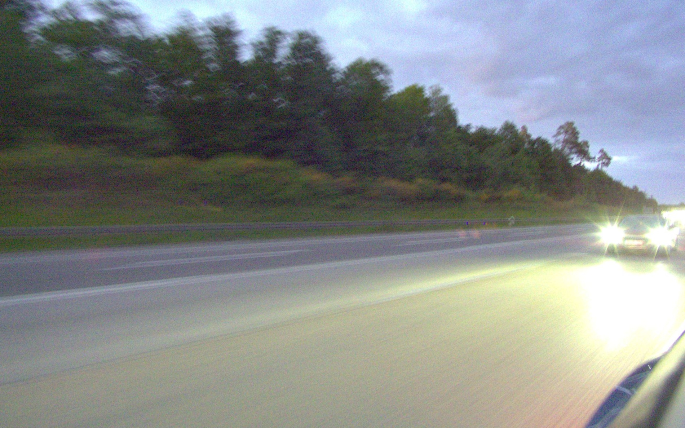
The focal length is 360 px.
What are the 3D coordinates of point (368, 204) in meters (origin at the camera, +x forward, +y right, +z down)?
(33.15, 2.40, -0.81)

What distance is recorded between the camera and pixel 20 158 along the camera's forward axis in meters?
18.3

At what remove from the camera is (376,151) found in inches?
1829

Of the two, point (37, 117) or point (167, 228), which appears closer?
point (167, 228)

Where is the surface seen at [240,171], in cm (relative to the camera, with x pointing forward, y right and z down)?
(2578, -740, -293)

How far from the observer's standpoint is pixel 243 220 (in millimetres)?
23452

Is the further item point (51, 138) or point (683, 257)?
point (51, 138)

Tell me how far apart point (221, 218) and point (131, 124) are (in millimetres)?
10303

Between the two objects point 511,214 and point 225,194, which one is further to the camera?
point 511,214

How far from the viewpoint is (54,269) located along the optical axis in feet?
30.2

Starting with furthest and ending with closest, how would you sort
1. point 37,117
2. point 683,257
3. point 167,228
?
1. point 37,117
2. point 167,228
3. point 683,257

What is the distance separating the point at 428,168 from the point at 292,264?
44.4m

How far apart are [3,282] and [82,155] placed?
1492 cm

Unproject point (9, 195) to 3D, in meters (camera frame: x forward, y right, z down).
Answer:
(17.33, -16.28, -0.84)

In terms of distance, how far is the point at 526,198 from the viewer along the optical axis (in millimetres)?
56986

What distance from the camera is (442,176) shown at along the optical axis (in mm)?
54328

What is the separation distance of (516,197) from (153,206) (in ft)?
165

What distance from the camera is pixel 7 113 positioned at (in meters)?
23.1

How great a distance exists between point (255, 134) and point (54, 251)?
934 inches

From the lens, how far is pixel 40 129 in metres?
22.4

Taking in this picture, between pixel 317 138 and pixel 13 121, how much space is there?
23188mm

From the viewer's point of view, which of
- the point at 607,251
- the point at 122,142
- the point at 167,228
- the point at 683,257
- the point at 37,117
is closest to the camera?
the point at 683,257

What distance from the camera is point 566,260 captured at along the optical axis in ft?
36.2
